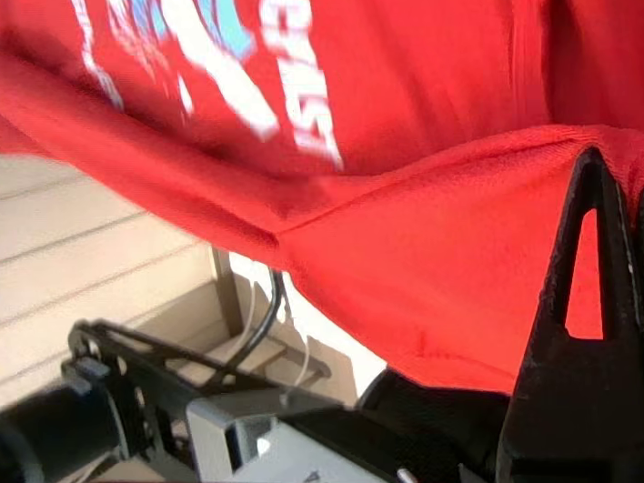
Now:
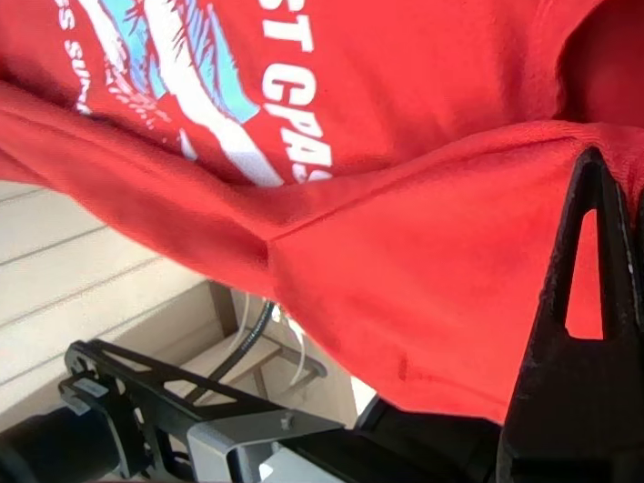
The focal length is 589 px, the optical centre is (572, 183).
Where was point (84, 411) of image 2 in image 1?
[86, 390]
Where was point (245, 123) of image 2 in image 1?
[241, 56]
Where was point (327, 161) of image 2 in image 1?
[323, 91]
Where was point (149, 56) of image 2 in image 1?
out of view
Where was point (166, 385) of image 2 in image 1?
[167, 362]
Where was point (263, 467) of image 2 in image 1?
[261, 441]
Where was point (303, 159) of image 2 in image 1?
[298, 90]
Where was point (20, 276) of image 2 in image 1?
[30, 270]
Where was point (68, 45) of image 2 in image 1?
out of view
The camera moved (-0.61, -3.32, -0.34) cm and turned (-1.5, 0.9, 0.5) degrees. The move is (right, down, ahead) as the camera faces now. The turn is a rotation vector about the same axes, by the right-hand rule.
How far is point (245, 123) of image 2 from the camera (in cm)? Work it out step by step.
In image 1: (241, 56)
Lens distortion: small
Without the rotation = (241, 56) rotated by (1.5, -0.9, -0.5) degrees = (225, 42)
Parallax in y = 42 − 123 = -81 px
Pixels from centre = 42 − 183 = -141 px
Depth = (focal length × move down − pixels from centre × move ahead) ÷ parallax = (589 × (-3.32) − (-141) × (-0.34)) ÷ (-81) = (-1955.48 − 47.94) ÷ (-81) = -2003.42 ÷ (-81) = 24.7 cm
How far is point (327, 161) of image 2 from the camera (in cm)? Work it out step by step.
In image 1: (323, 91)
Lens distortion: small
Without the rotation = (323, 91) rotated by (1.5, -0.9, -0.5) degrees = (310, 77)
Parallax in y = 77 − 161 = -84 px
Pixels from centre = 77 − 183 = -106 px
Depth = (focal length × move down − pixels from centre × move ahead) ÷ parallax = (589 × (-3.32) − (-106) × (-0.34)) ÷ (-84) = (-1955.48 − 36.04) ÷ (-84) = -1991.52 ÷ (-84) = 23.7 cm
